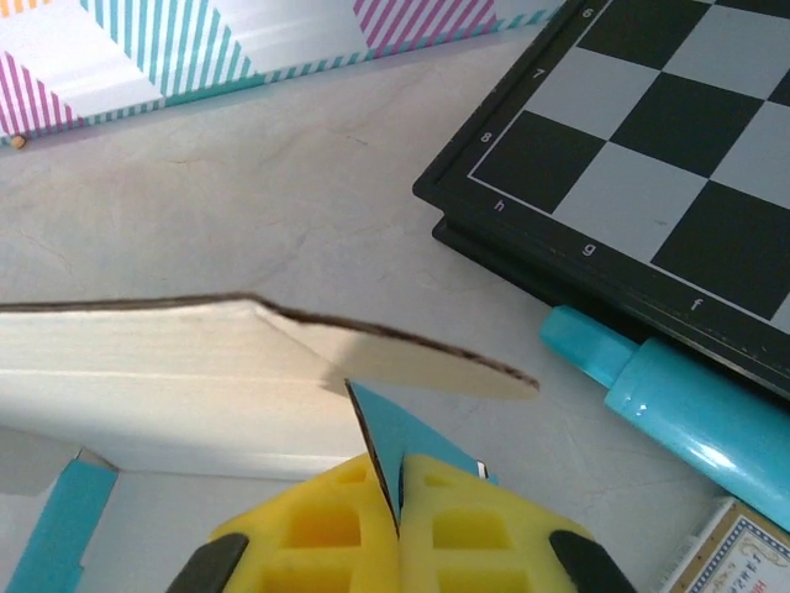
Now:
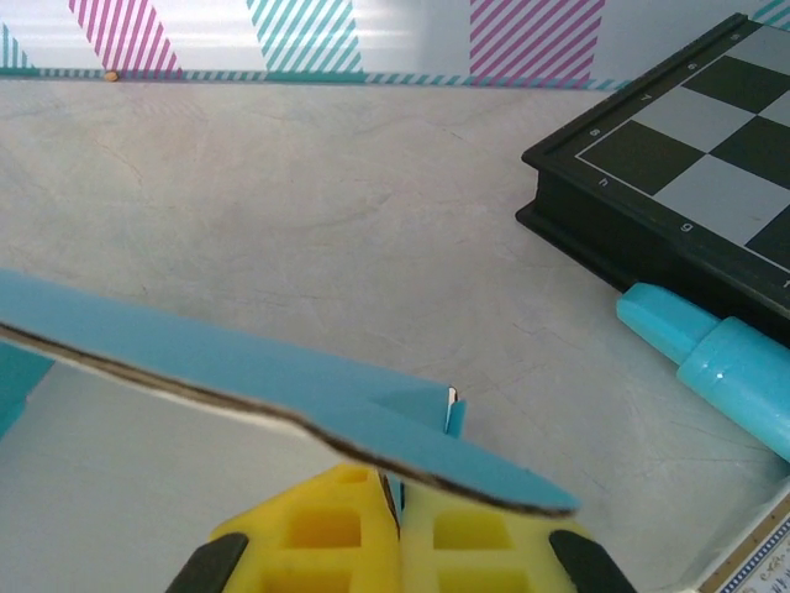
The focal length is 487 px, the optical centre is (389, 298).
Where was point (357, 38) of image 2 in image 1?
[238, 43]
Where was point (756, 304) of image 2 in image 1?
[665, 333]
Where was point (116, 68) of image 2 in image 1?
[19, 132]
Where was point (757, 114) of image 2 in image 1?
[661, 70]
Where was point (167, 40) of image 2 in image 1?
[53, 93]
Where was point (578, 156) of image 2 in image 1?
[470, 175]
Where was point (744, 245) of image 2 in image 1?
[650, 261]
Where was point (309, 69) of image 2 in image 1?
[204, 85]
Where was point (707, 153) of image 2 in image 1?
[608, 141]
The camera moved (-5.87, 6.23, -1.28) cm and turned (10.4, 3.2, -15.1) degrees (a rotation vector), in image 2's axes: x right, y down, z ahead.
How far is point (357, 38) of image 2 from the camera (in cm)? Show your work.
Match in image 1: (238, 43)
Lens distortion: small
Corrected for the turn = (238, 43) rotated by (-10.4, -3.2, 15.1) degrees = (278, 112)
Parallax in x = 278 - 357 = -79 px
Pixels from centre = 278 - 389 = -111 px
Depth = (focal length * move right - pixels from centre * move ahead) / parallax = (487 * (-5.87) - (-111) * (-1.28)) / (-79) = (-2858.69 - 142.08) / (-79) = -3000.77 / (-79) = 38.0 cm
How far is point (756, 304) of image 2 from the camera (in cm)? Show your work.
Match in image 1: (665, 333)
Lens distortion: small
Corrected for the turn = (665, 333) rotated by (-10.4, -3.2, 15.1) degrees = (611, 490)
Parallax in y = 490 - 304 = 186 px
Pixels from centre = 490 - 298 = 192 px
Depth = (focal length * move down - pixels from centre * move ahead) / parallax = (487 * 6.23 - 192 * (-1.28)) / 186 = (3034.01 - (-245.76)) / 186 = 3279.77 / 186 = 17.6 cm
